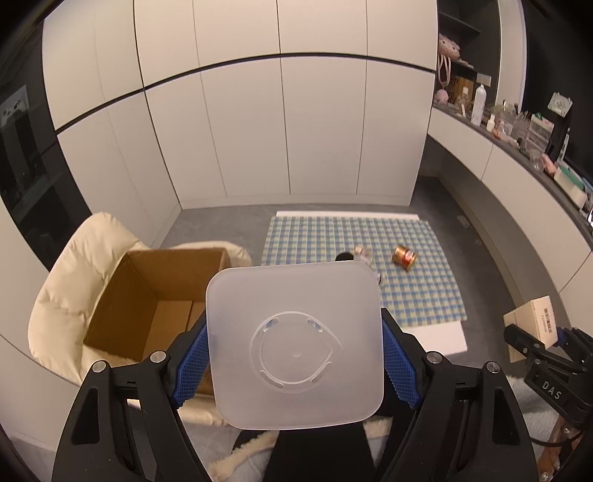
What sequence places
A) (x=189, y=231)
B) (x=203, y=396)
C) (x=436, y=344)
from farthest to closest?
(x=189, y=231), (x=436, y=344), (x=203, y=396)

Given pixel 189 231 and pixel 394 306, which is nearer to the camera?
pixel 394 306

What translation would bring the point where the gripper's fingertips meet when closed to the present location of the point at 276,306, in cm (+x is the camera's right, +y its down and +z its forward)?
(-0.8, -1.2, -3.5)

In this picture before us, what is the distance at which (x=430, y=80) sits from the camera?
869mm

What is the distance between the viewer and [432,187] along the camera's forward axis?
5.777 feet

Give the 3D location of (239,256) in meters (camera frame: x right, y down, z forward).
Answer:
(-0.156, 0.013, 0.629)

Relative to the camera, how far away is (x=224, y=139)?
1.254 m

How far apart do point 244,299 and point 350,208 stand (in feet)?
5.053

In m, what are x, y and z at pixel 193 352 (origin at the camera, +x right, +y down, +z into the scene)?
(-0.039, 0.039, 0.076)

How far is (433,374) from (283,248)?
2.094 ft

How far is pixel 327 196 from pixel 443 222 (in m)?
0.899

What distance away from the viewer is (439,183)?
1.831 metres

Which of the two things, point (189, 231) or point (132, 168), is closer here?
point (132, 168)

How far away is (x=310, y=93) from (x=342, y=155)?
439mm

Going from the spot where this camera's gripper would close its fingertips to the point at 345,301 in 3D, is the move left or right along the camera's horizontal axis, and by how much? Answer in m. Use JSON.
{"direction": "right", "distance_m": 0.022}

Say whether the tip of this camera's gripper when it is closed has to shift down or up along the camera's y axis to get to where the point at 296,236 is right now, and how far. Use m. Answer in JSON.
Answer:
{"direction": "up", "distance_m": 0.084}

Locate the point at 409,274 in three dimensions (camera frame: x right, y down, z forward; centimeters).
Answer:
(33.0, 6.7, 60.0)

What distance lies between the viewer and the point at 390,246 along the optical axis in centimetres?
68.1

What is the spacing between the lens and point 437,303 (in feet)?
1.730

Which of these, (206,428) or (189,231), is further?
(189,231)

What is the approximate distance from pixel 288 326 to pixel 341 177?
1.478 metres

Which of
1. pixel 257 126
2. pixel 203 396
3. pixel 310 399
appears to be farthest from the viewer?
pixel 257 126

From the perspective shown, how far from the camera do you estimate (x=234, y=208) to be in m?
1.624

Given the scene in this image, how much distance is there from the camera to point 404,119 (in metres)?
1.093

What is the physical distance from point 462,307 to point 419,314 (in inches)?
6.06

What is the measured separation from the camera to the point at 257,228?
144.7cm

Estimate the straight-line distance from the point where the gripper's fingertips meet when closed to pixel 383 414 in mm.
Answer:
427
